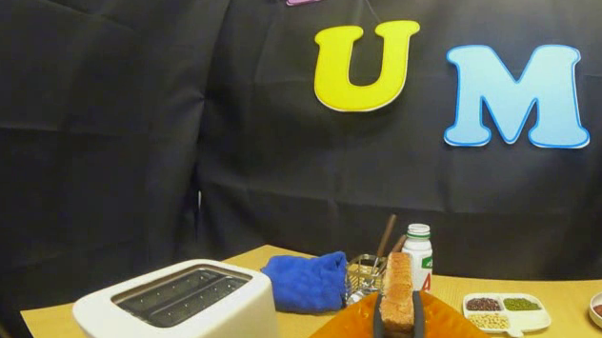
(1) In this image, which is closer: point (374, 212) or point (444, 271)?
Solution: Point (444, 271)
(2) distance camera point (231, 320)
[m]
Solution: 0.245 m
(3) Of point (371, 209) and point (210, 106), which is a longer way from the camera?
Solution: Point (210, 106)
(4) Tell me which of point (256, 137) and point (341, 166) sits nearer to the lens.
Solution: Point (341, 166)
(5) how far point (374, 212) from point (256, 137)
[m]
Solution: 0.472 m
